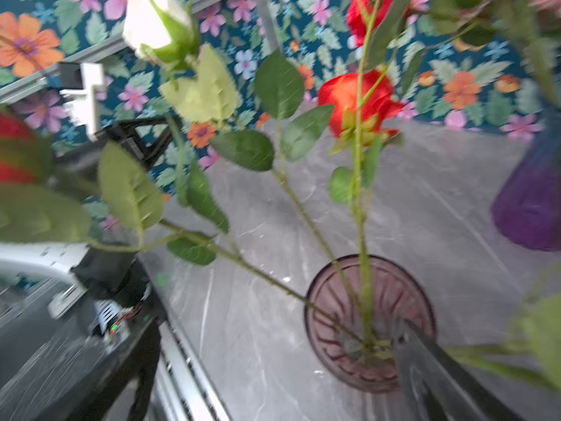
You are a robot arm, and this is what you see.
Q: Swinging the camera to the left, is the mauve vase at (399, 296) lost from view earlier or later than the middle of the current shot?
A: Earlier.
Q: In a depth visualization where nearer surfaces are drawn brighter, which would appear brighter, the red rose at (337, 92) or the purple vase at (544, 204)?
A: The red rose.
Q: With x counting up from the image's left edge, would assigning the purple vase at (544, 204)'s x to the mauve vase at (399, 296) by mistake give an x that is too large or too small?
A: Too large.
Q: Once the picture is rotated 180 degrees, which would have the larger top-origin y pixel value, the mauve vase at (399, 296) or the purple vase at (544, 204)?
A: The purple vase.
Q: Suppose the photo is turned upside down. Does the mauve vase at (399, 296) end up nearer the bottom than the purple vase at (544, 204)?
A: No.
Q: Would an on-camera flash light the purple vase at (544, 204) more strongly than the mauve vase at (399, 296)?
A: No.
